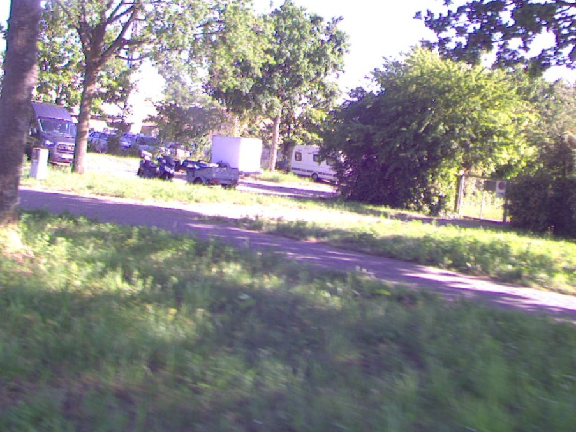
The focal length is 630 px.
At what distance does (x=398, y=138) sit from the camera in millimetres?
20507

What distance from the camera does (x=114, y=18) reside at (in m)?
17.4

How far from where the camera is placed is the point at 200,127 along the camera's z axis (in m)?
44.9

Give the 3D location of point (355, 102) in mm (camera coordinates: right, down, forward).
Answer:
(2408, -3841, 21847)

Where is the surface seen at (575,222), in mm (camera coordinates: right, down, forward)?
(8548, 184, 18258)

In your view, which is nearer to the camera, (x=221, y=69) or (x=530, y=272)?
(x=530, y=272)

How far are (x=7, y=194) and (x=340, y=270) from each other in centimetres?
343

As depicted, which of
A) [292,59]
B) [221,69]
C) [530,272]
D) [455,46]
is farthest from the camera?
[292,59]

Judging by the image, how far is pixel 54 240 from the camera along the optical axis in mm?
7148

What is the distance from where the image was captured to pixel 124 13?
16293 mm

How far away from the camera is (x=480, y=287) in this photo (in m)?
7.79

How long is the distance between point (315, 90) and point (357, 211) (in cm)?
3097

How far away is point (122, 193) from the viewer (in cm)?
1398

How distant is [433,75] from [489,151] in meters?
3.17

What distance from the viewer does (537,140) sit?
20197mm

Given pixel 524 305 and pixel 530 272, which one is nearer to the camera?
pixel 524 305

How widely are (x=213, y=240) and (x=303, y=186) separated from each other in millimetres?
31159

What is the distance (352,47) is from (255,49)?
26.6 meters

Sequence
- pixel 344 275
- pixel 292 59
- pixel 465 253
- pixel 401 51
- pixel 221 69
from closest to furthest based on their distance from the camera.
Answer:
pixel 344 275
pixel 465 253
pixel 221 69
pixel 401 51
pixel 292 59

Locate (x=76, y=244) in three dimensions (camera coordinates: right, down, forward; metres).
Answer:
(-2.19, 0.27, 6.72)

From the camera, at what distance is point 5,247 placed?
5.99 metres

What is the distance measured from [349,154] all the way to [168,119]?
86.7 feet

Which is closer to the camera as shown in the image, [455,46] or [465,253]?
[465,253]
